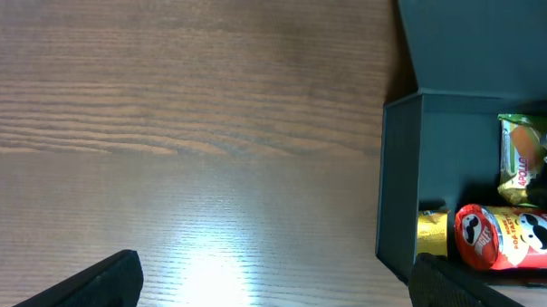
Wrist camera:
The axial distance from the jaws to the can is 15cm.
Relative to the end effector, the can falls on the right.
